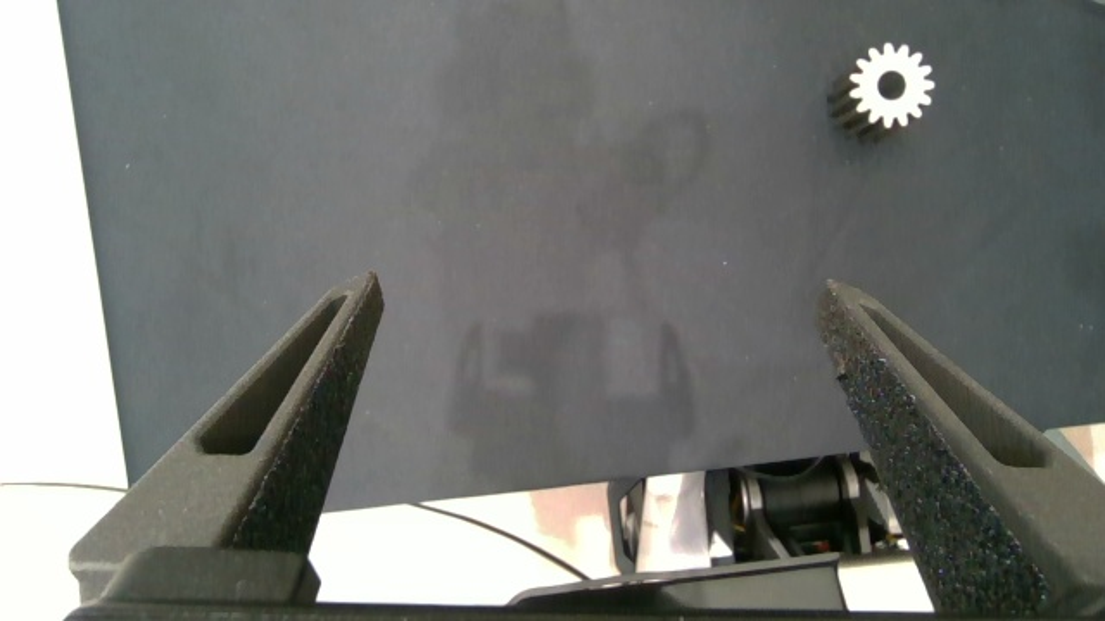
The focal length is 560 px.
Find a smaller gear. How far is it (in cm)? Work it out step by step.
Position in the image: (881, 95)
Opposite edges: (857, 65), (909, 117)
Size in pixels = sqrt((909 - 857)^2 + (117 - 65)^2) = 74 px
True size: about 3.8 cm
Distance from the camera = focal length * true size / size in pixels = 560 * 3.8 / 74 = 28.8 cm
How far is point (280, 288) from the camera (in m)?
0.314
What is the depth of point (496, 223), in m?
0.314
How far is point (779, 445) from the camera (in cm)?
31.6
